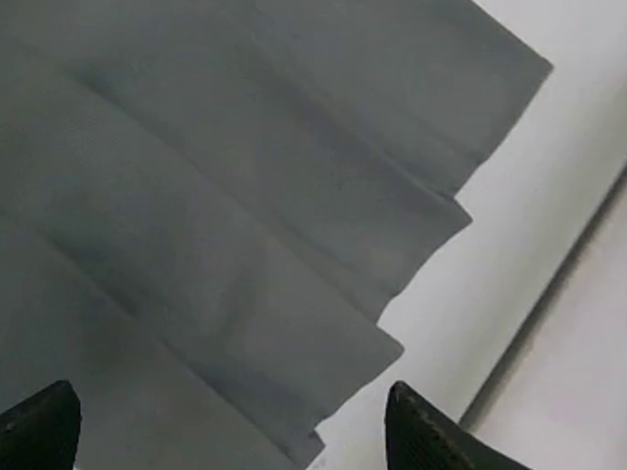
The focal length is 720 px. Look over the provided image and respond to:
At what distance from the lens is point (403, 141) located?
0.331m

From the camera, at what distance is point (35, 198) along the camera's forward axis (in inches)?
9.53

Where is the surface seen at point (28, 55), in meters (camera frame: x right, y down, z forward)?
(-0.097, -0.060, 0.243)

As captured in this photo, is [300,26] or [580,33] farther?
[580,33]

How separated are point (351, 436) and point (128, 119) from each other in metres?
0.223

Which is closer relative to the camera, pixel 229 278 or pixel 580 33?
pixel 229 278

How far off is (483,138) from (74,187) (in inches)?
7.37

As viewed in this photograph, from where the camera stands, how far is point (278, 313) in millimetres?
299

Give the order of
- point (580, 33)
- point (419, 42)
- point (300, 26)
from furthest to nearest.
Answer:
point (580, 33), point (419, 42), point (300, 26)

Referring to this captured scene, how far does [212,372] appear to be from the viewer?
28.7cm

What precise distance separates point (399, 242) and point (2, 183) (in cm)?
17.0

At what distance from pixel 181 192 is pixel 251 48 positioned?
2.61 inches

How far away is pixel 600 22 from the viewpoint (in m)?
0.509

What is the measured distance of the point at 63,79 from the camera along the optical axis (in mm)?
246

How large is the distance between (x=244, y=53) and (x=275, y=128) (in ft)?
0.102

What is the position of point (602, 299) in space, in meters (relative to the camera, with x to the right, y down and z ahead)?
(0.214, 0.049, 0.550)

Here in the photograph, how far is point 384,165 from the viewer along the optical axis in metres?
0.328

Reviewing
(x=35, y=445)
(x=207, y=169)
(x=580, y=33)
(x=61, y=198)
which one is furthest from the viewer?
(x=580, y=33)

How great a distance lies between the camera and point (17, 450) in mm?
105

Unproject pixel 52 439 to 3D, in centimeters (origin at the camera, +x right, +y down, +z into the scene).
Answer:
(-4.7, 3.7, 12.3)

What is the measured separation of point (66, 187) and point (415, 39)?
0.563 ft

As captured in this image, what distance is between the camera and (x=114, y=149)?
252 millimetres

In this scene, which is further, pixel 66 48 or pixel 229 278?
pixel 229 278
